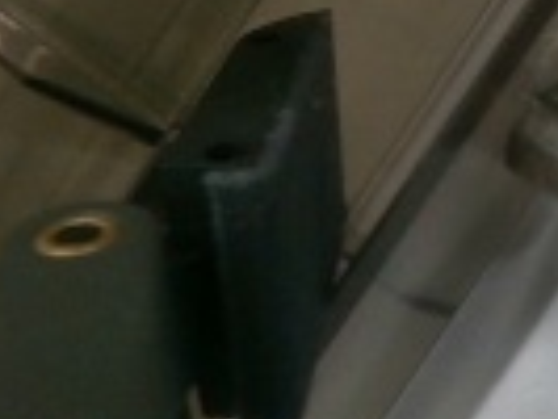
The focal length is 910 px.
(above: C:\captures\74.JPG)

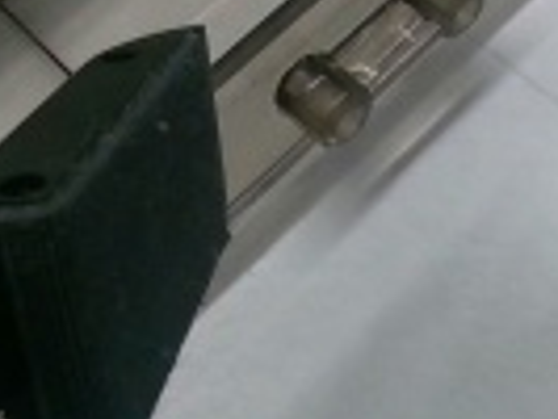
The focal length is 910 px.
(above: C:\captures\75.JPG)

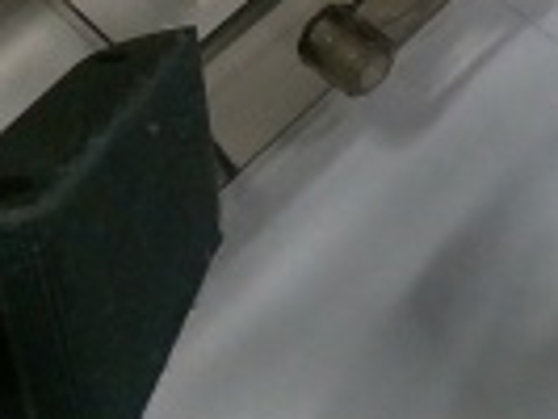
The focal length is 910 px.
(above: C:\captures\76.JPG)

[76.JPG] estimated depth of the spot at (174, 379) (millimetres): 133
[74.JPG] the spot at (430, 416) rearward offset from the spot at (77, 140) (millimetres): 33
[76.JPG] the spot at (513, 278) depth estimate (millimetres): 124
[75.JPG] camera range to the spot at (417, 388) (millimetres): 125
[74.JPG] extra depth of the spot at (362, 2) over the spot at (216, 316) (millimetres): 47
